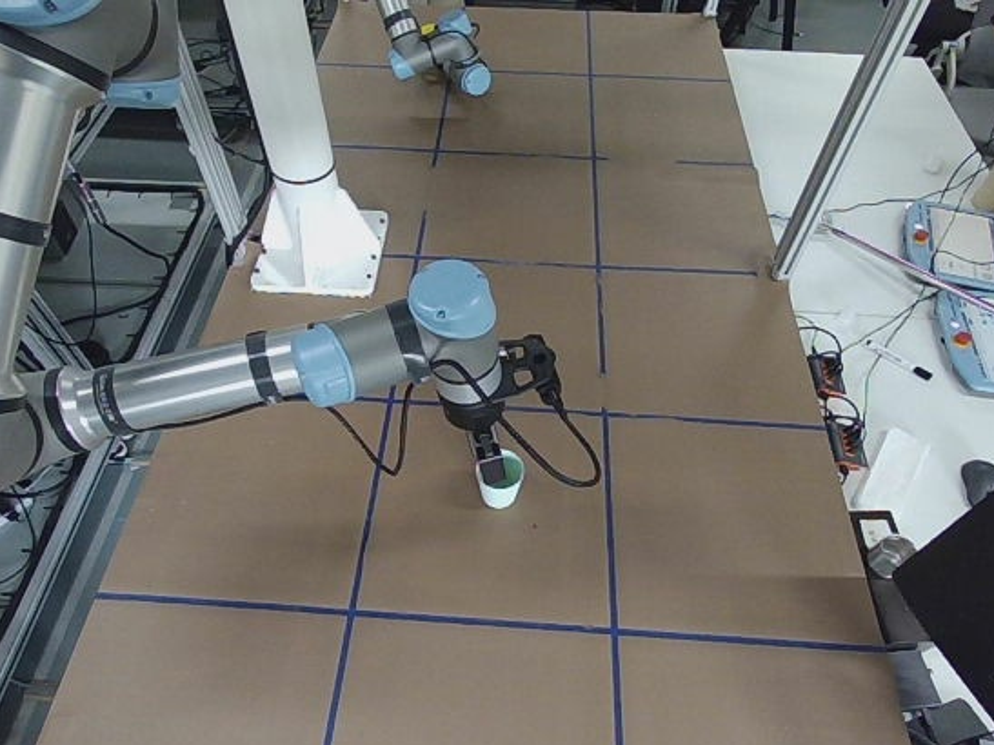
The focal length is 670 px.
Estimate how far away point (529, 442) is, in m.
1.198
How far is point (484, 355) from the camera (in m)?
0.653
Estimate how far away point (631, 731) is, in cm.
92.9
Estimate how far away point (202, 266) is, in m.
2.637
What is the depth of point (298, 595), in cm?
104.0
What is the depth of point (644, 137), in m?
1.765
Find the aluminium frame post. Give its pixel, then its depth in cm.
(853, 135), 114.9 cm
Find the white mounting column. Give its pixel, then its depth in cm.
(311, 237), 136.0 cm
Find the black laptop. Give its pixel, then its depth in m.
(989, 587), 0.825 m
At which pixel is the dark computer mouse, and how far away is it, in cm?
(978, 476), 125.4 cm
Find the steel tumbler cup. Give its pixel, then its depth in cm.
(887, 555), 108.8 cm
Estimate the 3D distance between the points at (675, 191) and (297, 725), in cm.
140.8
